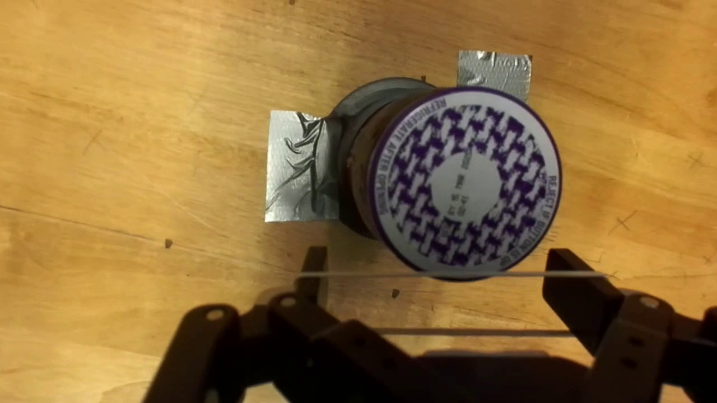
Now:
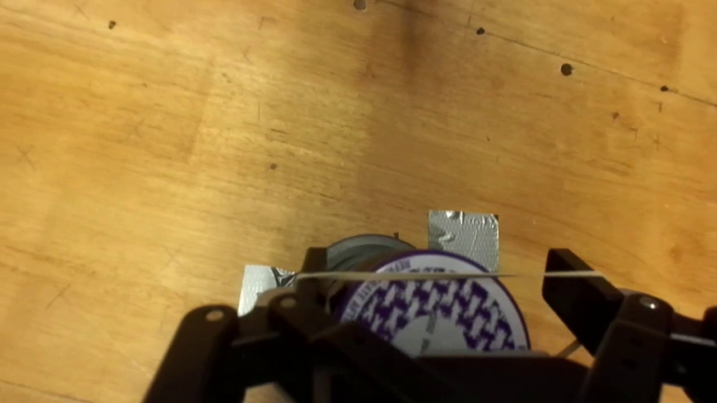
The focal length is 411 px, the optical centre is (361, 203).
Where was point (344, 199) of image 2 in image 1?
[369, 39]
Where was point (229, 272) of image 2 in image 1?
[255, 118]
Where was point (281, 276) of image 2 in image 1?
[307, 121]
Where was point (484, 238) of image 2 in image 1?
[514, 81]
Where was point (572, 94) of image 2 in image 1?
out of view
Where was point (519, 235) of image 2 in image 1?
[552, 78]
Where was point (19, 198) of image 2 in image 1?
[30, 40]
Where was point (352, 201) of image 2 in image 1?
[378, 41]
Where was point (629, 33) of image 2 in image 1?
out of view
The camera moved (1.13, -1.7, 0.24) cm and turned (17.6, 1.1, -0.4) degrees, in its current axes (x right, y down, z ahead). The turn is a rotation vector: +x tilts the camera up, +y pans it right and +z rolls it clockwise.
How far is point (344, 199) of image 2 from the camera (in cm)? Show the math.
Match in image 1: (369, 39)
Lens distortion: small
Without the rotation = (369, 39) rotated by (-17.6, -1.1, 0.4) degrees = (361, 173)
Disparity in y = 173 − 199 = -26 px
Pixels from centre = 173 − 203 = -30 px
Depth = (focal length × move down − pixels from centre × move ahead) ÷ disparity = (411 × (-1.7) − (-30) × 0.24) ÷ (-26) = (-698.7 − (-7.2)) ÷ (-26) = -691.5 ÷ (-26) = 26.6 cm
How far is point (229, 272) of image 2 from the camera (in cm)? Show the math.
Match in image 1: (255, 118)
Lens distortion: small
Without the rotation = (255, 118) rotated by (-17.6, -1.1, 0.4) degrees = (248, 245)
Disparity in y = 245 − 272 = -27 px
Pixels from centre = 245 − 203 = 42 px
Depth = (focal length × move down − pixels from centre × move ahead) ÷ disparity = (411 × (-1.7) − 42 × 0.24) ÷ (-27) = (-698.7 − 10.08) ÷ (-27) = -708.78 ÷ (-27) = 26.3 cm
